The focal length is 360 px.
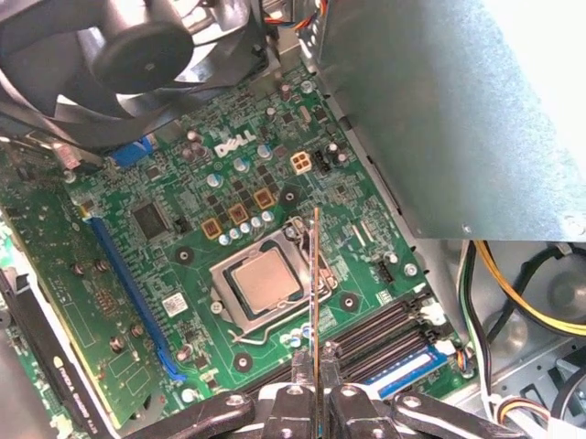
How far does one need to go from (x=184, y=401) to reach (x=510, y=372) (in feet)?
0.68

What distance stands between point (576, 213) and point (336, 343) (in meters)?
0.15

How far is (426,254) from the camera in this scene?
23.7 centimetres

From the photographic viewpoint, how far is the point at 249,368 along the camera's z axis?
22.1 centimetres

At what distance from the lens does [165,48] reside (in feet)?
0.41

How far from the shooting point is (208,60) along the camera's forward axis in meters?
0.17

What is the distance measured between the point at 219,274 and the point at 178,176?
6.6 cm

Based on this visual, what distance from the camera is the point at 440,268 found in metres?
0.24

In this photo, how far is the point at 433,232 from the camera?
202 mm

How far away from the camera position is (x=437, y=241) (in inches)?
9.34

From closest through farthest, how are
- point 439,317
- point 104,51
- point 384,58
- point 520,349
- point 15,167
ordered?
point 104,51
point 384,58
point 15,167
point 439,317
point 520,349

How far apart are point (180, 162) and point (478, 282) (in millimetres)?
207

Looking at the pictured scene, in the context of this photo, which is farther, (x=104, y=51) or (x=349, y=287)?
(x=349, y=287)

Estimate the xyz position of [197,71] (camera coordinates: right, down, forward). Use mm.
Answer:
(-45, -72, 171)

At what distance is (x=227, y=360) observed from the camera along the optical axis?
0.730 ft

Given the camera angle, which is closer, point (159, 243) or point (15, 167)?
point (15, 167)

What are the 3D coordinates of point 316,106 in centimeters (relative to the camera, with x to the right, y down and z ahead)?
(1.6, -7.5, 22.9)
